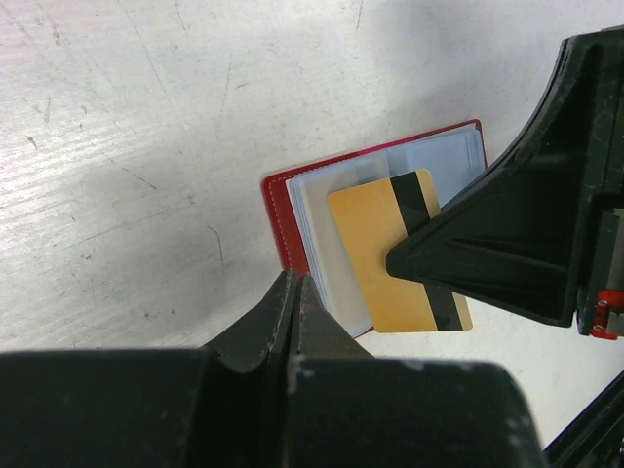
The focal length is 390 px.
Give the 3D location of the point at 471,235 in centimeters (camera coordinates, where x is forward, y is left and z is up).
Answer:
(16.1, -6.8, 0.1)

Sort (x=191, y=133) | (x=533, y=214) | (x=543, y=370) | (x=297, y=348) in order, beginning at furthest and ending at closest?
(x=543, y=370) > (x=191, y=133) > (x=533, y=214) > (x=297, y=348)

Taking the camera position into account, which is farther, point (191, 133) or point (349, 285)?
point (349, 285)

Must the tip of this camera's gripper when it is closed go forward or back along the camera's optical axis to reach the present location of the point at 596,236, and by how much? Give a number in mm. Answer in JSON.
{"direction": "back", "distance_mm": 27}

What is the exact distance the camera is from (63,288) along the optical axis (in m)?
0.16

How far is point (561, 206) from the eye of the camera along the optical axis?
0.454ft

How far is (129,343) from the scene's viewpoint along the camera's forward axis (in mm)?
172

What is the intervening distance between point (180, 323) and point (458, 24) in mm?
242

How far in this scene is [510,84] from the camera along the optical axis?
0.878ft

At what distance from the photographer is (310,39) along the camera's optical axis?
19.6 centimetres

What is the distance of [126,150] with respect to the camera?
16.3cm

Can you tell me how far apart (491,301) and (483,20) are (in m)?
0.20

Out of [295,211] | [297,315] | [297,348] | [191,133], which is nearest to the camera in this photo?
[297,348]

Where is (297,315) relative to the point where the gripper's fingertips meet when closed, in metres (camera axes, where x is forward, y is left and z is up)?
(-0.050, -0.002, -0.003)

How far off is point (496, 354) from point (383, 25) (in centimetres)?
24.6

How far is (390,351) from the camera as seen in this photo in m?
0.24

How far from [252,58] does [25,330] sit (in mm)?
154

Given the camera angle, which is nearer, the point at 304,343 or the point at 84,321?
the point at 304,343

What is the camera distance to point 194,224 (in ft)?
0.59

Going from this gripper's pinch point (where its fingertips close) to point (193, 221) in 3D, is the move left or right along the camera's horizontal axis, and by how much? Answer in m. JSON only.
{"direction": "left", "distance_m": 0.049}

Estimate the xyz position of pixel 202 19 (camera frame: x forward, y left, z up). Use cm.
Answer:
(17.1, 4.9, 9.8)

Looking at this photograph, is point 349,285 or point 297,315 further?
point 349,285

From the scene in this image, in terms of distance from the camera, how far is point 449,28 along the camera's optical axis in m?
0.24

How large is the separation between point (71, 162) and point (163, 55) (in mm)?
60

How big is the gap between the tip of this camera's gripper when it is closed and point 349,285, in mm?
78

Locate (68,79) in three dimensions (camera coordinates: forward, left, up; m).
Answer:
(0.151, 0.096, 0.063)

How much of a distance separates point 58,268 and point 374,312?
0.15 meters
